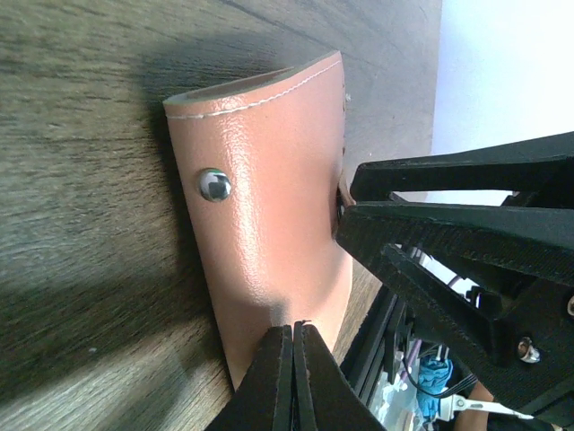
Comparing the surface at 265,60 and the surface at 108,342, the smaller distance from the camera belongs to the surface at 108,342.
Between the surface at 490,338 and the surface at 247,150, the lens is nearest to the surface at 247,150.
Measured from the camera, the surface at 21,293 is 0.05 m away.
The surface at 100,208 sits 0.06 m from the camera.
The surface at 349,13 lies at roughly 0.17 m from the camera.
